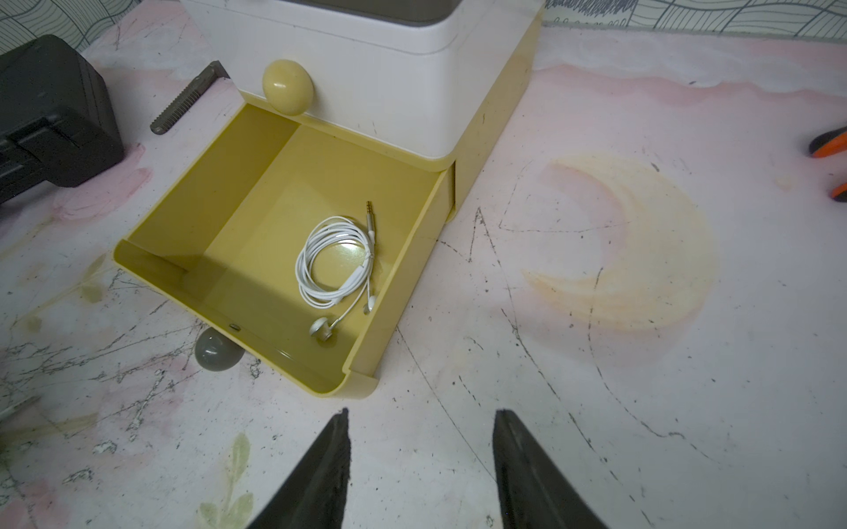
(1) How far is the grey knob seen at (216,353) from the end of the gripper fingers?
Solution: Distance is 16.0cm.
(2) I'm aiming for the yellowish knob seen at (287,87): left or right from here?
Solution: Should be left.
(3) Which vertical way does the arm shift, in its camera's picture, to aim straight at the yellowish knob seen at (287,87)?
Solution: That's a move up.
(4) In gripper-forward terms, how far away is the yellowish knob seen at (287,87) from the tips?
Solution: Around 13.3cm to go.
